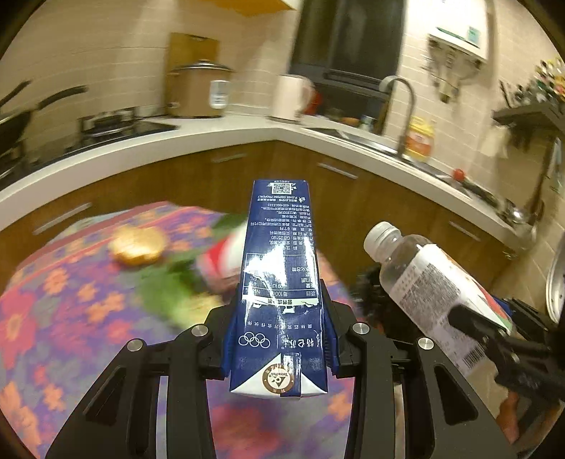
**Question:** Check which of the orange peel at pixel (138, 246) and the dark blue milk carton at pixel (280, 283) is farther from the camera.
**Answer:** The orange peel.

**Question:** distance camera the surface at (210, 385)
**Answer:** Approximately 15.6 cm.

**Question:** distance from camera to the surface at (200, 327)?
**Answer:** Approximately 7.5 cm.

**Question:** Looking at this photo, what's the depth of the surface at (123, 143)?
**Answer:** Approximately 36.6 cm.

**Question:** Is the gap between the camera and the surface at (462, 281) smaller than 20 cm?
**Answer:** Yep.

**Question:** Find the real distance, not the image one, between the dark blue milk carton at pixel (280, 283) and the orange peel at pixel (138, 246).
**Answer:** Approximately 24.1 cm.

